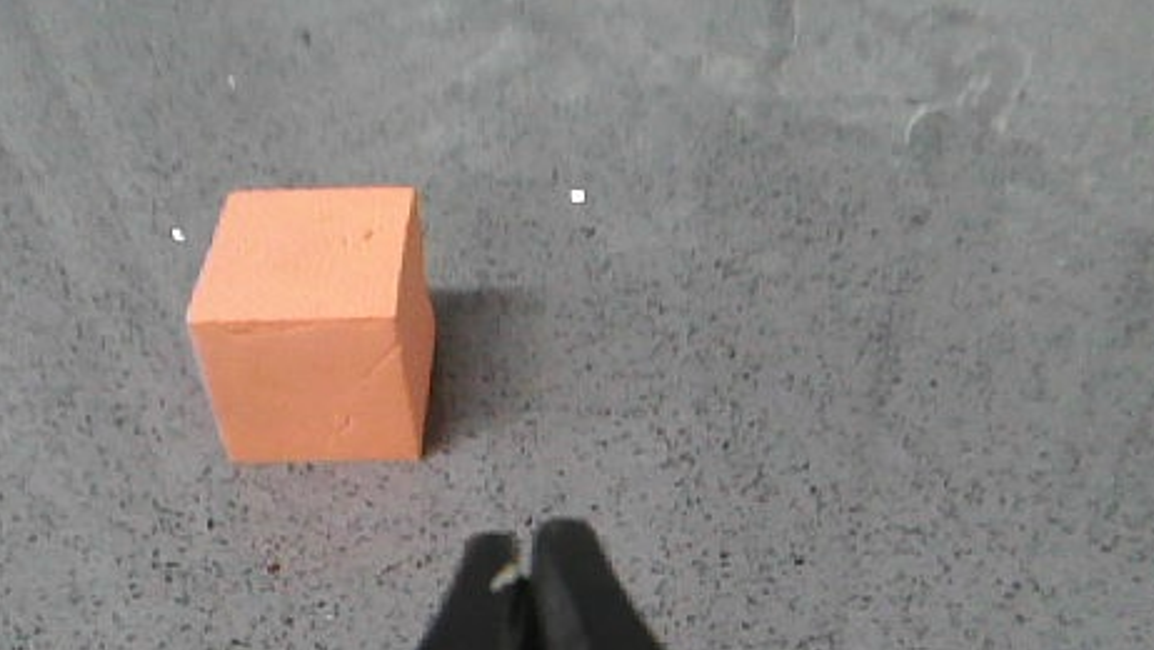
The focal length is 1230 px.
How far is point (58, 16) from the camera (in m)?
0.609
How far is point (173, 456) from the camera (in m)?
0.389
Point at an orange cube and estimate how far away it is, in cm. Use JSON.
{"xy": [313, 328], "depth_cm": 34.6}
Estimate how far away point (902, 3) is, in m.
0.576
